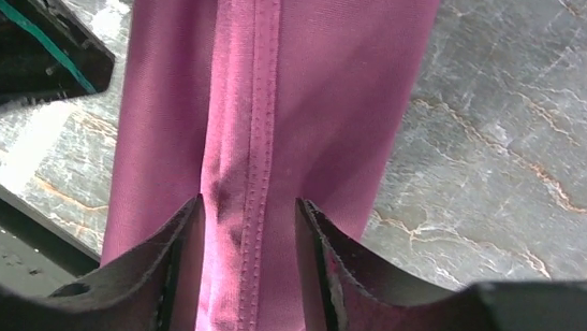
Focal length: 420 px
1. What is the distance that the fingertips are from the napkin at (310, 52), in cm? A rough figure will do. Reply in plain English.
6 cm.
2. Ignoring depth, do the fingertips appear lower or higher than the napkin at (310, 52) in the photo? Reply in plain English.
The fingertips are lower in the photo.
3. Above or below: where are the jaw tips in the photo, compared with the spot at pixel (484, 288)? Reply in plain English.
In the photo, the jaw tips are above the spot at pixel (484, 288).
